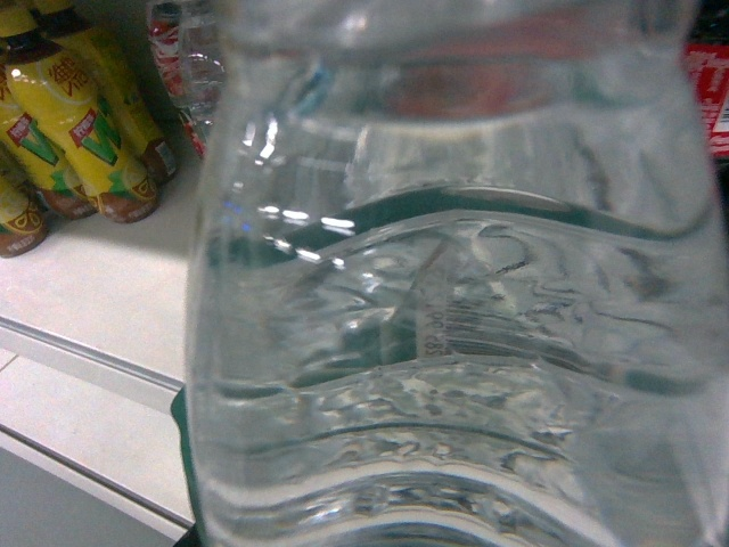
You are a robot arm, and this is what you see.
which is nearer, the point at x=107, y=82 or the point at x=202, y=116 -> the point at x=202, y=116
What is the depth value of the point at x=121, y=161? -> around 45.0cm
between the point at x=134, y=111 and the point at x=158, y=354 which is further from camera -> the point at x=134, y=111
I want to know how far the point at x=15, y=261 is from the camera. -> around 47.2cm
